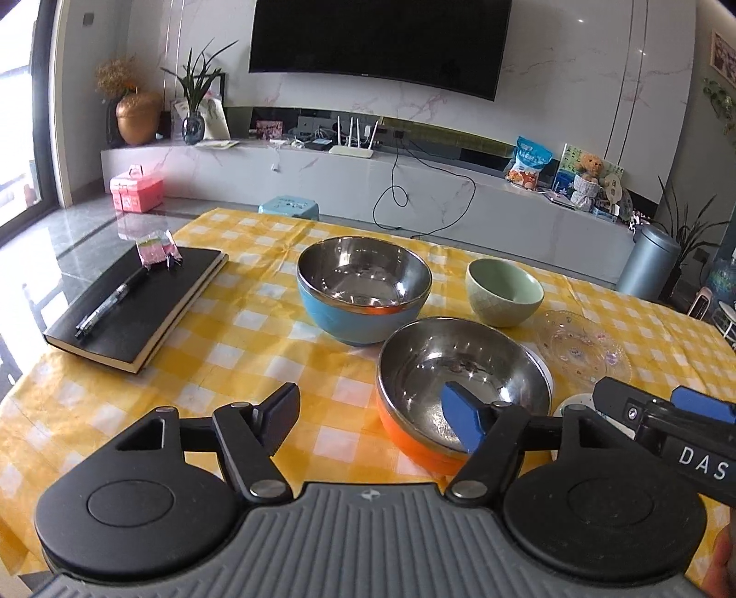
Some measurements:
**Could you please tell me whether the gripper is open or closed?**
It is open.

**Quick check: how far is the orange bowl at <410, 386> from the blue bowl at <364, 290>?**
Approximately 130 mm

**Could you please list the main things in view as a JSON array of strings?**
["gripper", "metal-lined bowls", "pale green bowl", "clear plate", "black notebook", "pen", "checked tablecloth", "television", "router", "potted plants", "vases", "pink box", "snack bag", "teddy bear", "grey bin", "black cable"]

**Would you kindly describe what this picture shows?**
A black robotic gripper is held over a table with a checked cloth, bowls, a plate and a notebook, in a room with a wall-mounted television and a long marble-look shelf.

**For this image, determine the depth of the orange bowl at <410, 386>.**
Approximately 245 mm

